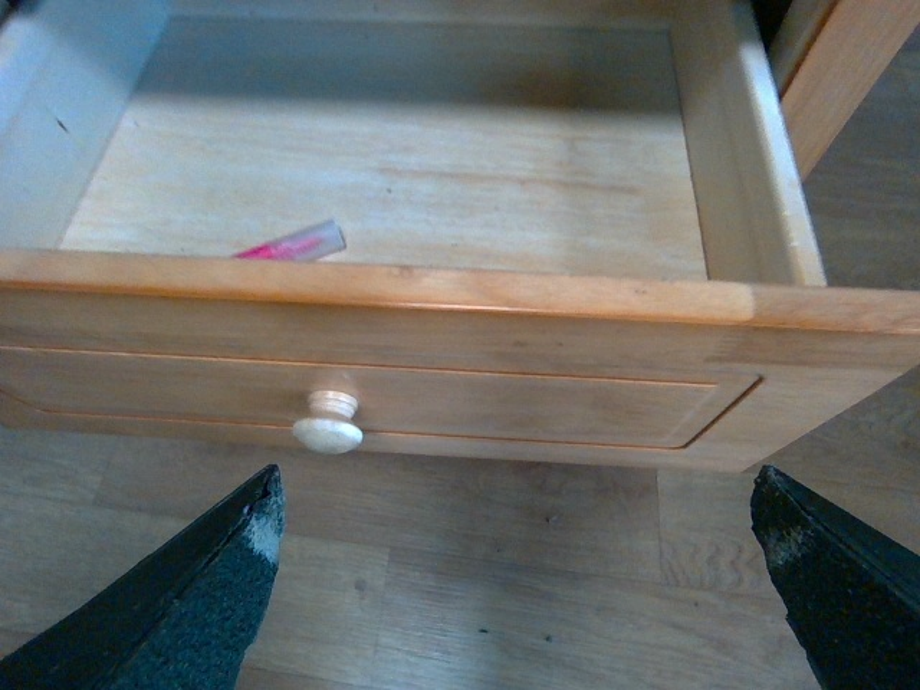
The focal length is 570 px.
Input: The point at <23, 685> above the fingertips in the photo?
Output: No.
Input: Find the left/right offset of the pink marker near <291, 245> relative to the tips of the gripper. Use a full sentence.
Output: Taken left-right from the claw, the pink marker near <291, 245> is located 3.6 inches to the left.
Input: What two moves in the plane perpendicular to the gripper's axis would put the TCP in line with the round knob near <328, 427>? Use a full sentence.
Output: The alignment correction needed for the round knob near <328, 427> in gripper coordinates is 2.1 inches to the left and 2.1 inches down.
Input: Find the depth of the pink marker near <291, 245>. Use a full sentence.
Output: In this image, the depth of the pink marker near <291, 245> is roughly 11.1 inches.
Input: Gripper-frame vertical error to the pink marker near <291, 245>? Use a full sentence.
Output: The TCP, moving up or down in the tool frame to center on the pink marker near <291, 245>, needs to go 1.0 inches down.
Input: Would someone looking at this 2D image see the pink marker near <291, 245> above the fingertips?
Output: Yes.
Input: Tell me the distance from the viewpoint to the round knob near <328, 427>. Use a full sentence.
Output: Relative to the camera, the round knob near <328, 427> sits at a depth of 7.8 inches.
